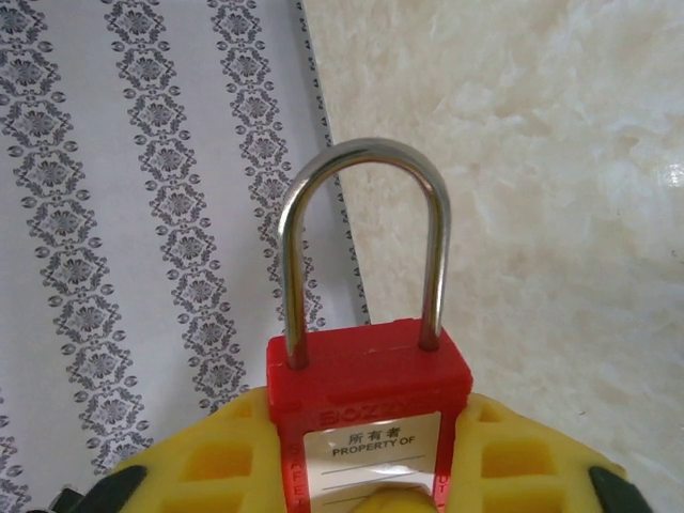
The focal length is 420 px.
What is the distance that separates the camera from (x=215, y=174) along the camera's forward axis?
580 millimetres

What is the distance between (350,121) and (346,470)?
1.571 ft

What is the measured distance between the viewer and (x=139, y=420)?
53.1 centimetres

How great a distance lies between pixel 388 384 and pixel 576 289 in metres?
0.263

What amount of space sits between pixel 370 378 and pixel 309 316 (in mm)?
563

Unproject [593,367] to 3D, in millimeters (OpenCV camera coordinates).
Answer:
(175, 74, 290)

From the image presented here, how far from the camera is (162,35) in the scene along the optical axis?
0.555m

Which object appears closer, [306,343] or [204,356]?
[306,343]

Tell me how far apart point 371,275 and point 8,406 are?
17.74 inches

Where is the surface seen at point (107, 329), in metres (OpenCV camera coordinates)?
(-0.292, 0.085, 0.519)

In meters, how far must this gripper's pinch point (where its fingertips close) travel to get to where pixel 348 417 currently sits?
0.021

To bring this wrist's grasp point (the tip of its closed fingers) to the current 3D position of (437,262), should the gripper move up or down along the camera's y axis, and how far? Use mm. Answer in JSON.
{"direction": "up", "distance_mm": 35}

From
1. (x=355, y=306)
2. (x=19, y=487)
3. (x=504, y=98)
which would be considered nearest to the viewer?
(x=504, y=98)

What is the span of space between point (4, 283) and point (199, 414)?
27.8cm

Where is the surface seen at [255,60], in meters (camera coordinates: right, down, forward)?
(-0.125, -0.292, 0.607)

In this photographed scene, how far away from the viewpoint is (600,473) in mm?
58

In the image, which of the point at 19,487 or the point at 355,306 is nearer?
the point at 19,487

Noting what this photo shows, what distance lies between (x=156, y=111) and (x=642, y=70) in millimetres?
529

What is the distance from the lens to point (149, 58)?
21.51 inches

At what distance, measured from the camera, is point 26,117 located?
0.488 meters

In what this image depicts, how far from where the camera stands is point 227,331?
0.581 meters

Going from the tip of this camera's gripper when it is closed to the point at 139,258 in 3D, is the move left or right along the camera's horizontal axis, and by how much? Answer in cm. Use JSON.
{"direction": "left", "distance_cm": 26.1}

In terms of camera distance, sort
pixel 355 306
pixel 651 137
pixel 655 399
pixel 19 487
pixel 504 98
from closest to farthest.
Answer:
pixel 651 137
pixel 655 399
pixel 504 98
pixel 19 487
pixel 355 306

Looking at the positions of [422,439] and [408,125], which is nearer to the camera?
[422,439]

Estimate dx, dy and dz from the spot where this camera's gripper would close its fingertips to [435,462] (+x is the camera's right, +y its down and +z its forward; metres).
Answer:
(0.015, -0.001, -0.021)

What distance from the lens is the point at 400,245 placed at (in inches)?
18.68

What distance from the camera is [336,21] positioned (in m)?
0.488
